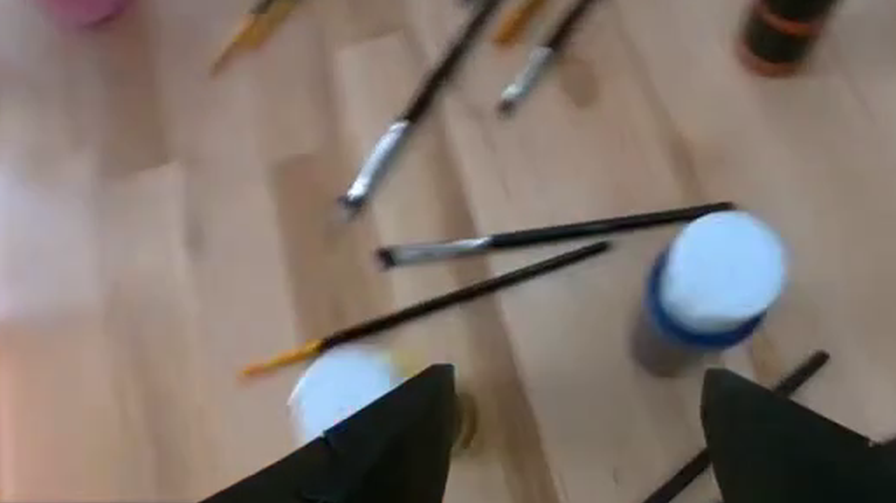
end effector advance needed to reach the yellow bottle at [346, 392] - 1 inch
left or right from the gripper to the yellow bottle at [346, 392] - left
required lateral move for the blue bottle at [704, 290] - right
